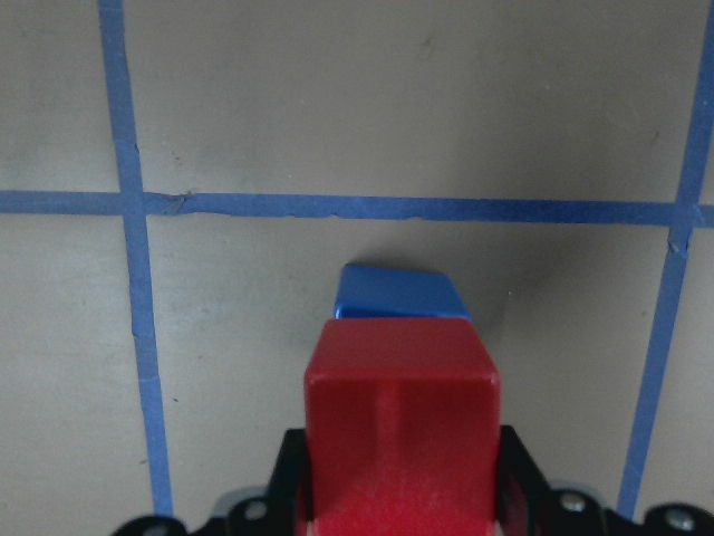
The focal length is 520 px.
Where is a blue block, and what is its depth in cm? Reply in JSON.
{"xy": [396, 293], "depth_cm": 20.1}
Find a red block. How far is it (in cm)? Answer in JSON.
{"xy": [401, 437], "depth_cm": 13.6}
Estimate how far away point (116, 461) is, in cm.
26.2
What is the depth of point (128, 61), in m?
0.208
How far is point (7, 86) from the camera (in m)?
0.211
